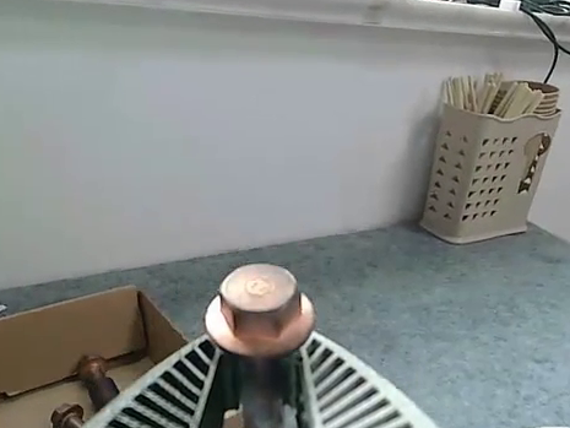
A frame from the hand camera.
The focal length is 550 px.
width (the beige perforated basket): 14.1 cm
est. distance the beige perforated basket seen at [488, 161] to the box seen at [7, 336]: 52.6 cm
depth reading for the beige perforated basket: 63.8 cm
